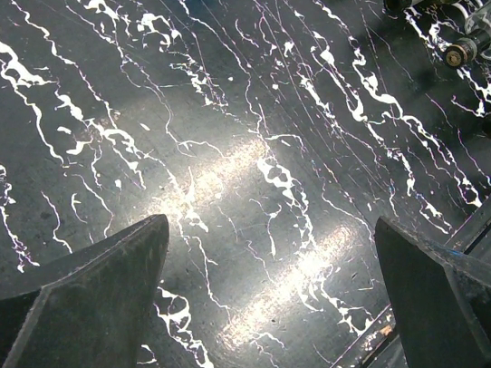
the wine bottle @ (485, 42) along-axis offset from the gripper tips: 30.7 cm
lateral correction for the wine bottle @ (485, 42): right: 24.5 cm
